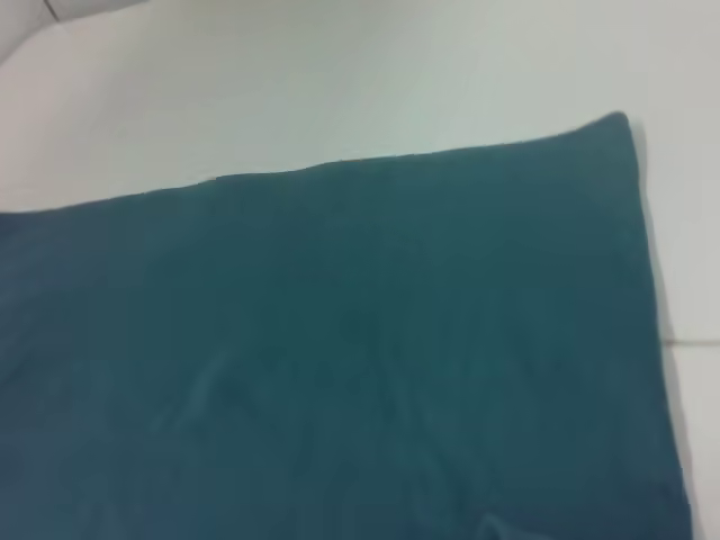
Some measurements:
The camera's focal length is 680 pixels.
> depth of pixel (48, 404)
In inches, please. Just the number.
16.3
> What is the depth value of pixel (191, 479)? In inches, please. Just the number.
13.4
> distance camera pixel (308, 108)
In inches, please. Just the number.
22.9
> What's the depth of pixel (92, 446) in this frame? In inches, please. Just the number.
14.9
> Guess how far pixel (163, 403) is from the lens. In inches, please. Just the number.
15.2
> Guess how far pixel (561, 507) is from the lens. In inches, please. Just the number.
10.7
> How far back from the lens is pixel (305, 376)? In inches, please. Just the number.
14.4
